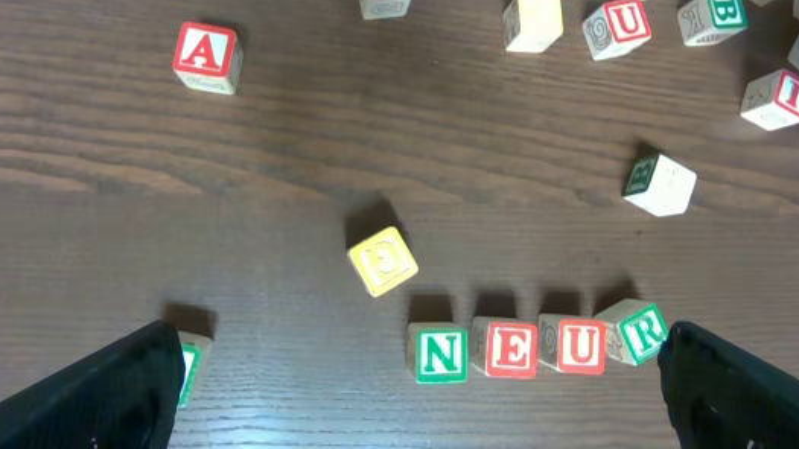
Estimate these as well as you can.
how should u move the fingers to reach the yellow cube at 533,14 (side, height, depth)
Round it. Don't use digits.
three inches right, one inch up, ten inches forward
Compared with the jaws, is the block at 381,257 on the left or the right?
left
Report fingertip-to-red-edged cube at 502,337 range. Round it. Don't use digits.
eight inches
